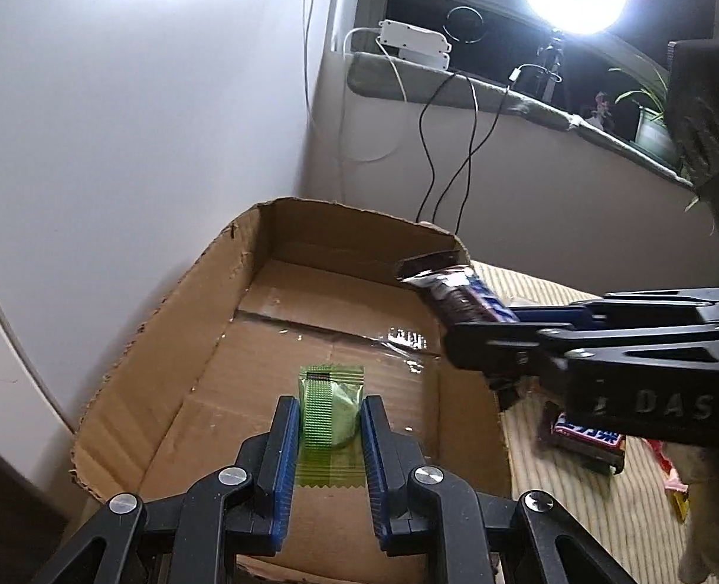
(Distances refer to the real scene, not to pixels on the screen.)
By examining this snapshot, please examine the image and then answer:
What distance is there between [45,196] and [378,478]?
0.16m

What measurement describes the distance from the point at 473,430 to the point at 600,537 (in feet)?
0.44

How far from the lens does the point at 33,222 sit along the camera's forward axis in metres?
0.10

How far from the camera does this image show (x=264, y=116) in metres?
0.36

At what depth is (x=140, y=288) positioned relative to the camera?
0.20 m

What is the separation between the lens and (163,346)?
0.17 m

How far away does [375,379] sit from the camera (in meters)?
0.23

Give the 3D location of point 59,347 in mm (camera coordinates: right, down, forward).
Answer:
(-140, 24, 126)

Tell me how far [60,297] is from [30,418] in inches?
2.27

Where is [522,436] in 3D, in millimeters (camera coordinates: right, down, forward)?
(115, 97, 219)

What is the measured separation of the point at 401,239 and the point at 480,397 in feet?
0.53

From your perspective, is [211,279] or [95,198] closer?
[95,198]

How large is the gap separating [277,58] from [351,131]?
290 mm

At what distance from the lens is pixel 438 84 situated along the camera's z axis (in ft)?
1.80

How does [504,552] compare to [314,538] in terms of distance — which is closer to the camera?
[504,552]

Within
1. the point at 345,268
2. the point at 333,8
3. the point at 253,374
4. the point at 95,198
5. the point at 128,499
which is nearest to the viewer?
the point at 128,499

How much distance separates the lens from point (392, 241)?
0.987 feet

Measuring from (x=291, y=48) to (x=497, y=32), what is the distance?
1770 mm

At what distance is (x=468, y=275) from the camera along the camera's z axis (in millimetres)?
158

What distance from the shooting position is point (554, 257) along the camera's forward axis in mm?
708

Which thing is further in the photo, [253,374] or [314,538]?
[253,374]

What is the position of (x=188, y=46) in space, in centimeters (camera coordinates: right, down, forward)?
(-10.3, -15.8, 17.2)

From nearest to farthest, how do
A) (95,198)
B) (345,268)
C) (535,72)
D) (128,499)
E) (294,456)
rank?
(128,499) → (294,456) → (95,198) → (345,268) → (535,72)
